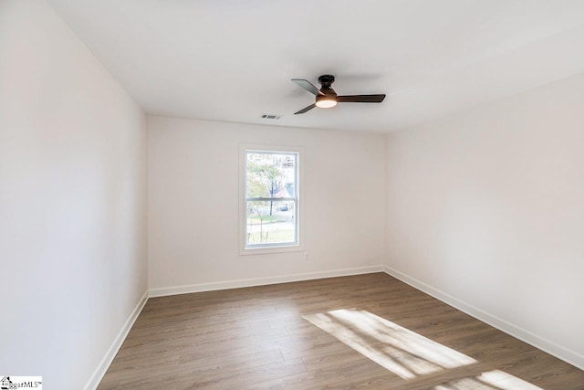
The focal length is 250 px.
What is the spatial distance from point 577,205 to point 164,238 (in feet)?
15.0

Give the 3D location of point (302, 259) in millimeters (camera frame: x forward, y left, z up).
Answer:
(4160, -177, -1093)

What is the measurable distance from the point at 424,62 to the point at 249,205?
9.55 feet

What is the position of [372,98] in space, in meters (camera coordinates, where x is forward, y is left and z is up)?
(2.23, -0.73, 0.88)

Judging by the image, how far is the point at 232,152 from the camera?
12.4 feet

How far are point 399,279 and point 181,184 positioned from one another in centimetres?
385

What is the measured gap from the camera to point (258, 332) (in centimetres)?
264

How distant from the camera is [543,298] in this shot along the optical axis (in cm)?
236

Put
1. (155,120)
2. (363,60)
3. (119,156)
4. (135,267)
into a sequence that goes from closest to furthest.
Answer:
(363,60), (119,156), (135,267), (155,120)

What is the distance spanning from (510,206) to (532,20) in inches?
73.5

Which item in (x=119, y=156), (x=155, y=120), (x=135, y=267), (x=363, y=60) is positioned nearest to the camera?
(x=363, y=60)

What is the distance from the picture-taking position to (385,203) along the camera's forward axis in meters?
4.61

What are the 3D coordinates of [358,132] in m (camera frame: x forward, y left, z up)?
(4.43, -1.19, 1.11)

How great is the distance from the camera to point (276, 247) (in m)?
4.03

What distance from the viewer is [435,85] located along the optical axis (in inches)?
94.8

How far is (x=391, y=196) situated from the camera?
4.47 m

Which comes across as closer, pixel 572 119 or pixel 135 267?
pixel 572 119

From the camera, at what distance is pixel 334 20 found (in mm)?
1487

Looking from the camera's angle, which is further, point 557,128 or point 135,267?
point 135,267

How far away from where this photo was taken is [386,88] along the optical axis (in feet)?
8.19

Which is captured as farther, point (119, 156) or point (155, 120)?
point (155, 120)

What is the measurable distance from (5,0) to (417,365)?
344cm

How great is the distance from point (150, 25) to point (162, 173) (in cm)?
233
